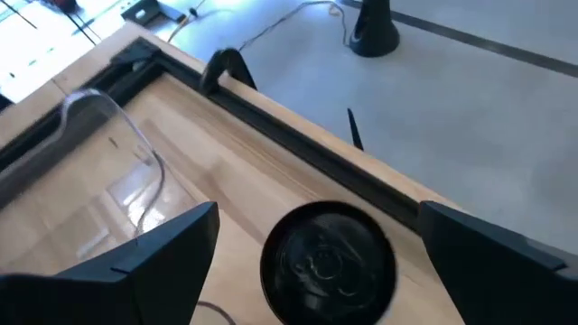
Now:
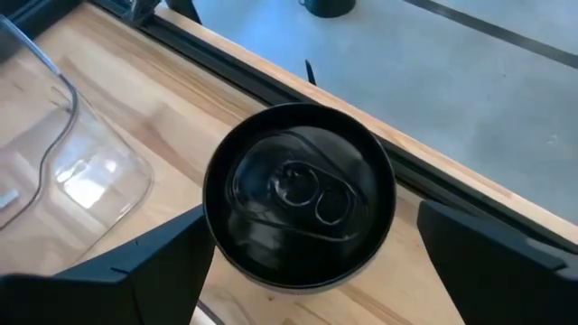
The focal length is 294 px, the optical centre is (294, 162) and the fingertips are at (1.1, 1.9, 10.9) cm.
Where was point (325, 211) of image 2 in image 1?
[344, 285]
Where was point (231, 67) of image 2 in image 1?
[279, 129]
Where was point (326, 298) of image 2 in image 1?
out of view
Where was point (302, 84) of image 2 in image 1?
[340, 145]
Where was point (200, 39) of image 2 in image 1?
[254, 105]
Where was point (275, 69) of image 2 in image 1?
[319, 131]
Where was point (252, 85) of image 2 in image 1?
[296, 145]
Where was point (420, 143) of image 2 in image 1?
[442, 198]
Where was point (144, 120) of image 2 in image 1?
[205, 172]
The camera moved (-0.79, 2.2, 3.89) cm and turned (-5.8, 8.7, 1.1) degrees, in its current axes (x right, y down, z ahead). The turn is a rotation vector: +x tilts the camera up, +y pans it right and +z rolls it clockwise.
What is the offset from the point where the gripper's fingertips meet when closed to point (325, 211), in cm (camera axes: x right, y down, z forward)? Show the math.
In image 1: (344, 285)
Lens distortion: small
Without the rotation = (344, 285) rotated by (5.8, -8.7, -1.1) degrees = (300, 249)
Disparity in y = 249 - 211 = 38 px
Pixels from centre = 249 - 162 = 87 px
Depth = (focal length · move down - pixels from centre · move ahead) / disparity = (294 · 2.2 - 87 · 3.89) / 38 = (646.8 - 338.43) / 38 = 308.37 / 38 = 8.1 cm
Right of the camera = (x - centre x) · depth / focal length = (325 - 294) · 8.1 / 294 = 0.9 cm
Down from the camera = (y - centre y) · depth / focal length = (211 - 162) · 8.1 / 294 = 1.3 cm
From the fingertips = (right, down, depth) - fingertips = (0.9, 1.3, 8.1) - (1.1, 1.9, 10.9) = (-0.2, -0.6, -2.8) cm
If I closed now, would that point be between the fingertips? maybe
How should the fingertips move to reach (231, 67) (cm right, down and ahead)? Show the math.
In image 1: (279, 129)
Lens distortion: small
Without the rotation = (279, 129) rotated by (5.8, -8.7, -1.1) degrees = (232, 98)
Disparity in y = 98 - 67 = 31 px
Pixels from centre = 98 - 162 = -64 px
Depth = (focal length · move down - pixels from centre · move ahead) / disparity = (294 · 2.2 - (-64) · 3.89) / 31 = (646.8 - (-248.96)) / 31 = 895.76 / 31 = 28.9 cm
Right of the camera = (x - centre x) · depth / focal length = (231 - 294) · 28.9 / 294 = -6.2 cm
Down from the camera = (y - centre y) · depth / focal length = (67 - 162) · 28.9 / 294 = -9.3 cm
From the fingertips = (right, down, depth) - fingertips = (-6.2, -9.3, 28.9) - (1.1, 1.9, 10.9) = (-7.3, -11.2, 18.0) cm
If I closed now, would that point be between the fingertips? no
